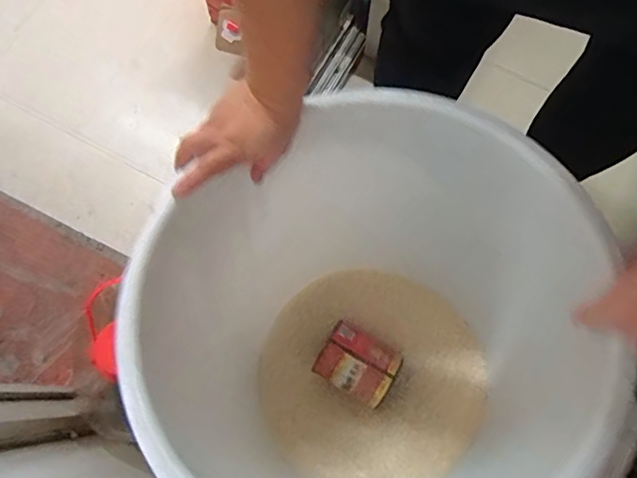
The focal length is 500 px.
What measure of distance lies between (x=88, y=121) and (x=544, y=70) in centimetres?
93.9

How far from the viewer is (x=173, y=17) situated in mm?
1230

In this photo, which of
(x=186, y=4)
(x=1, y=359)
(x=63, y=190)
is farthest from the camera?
(x=186, y=4)

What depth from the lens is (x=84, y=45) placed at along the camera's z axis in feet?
3.863

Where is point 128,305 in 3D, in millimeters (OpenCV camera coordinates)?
(-181, 63, 480)

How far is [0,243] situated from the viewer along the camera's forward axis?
39.52 inches

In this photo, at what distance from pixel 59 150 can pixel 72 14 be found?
34.5cm

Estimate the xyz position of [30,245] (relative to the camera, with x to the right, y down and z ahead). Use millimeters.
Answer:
(-577, 13, 1010)

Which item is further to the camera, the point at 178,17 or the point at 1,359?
the point at 178,17

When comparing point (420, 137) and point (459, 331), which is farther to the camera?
point (459, 331)

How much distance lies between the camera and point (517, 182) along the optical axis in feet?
2.015

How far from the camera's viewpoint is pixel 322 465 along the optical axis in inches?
31.19

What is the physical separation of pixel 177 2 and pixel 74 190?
1.740ft

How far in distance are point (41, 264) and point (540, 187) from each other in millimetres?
917

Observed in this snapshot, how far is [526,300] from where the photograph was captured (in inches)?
24.66

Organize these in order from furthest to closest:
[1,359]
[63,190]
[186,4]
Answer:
[186,4], [63,190], [1,359]

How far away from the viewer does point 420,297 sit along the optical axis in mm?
890

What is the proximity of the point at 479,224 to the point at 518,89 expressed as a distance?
28.3cm

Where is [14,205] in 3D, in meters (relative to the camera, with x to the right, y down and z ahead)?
(-0.624, -0.069, 1.033)

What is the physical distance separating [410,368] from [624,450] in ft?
1.560

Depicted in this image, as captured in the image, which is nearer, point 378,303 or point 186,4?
point 378,303

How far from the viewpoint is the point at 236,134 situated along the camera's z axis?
0.508 m

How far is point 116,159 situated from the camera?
1.122m
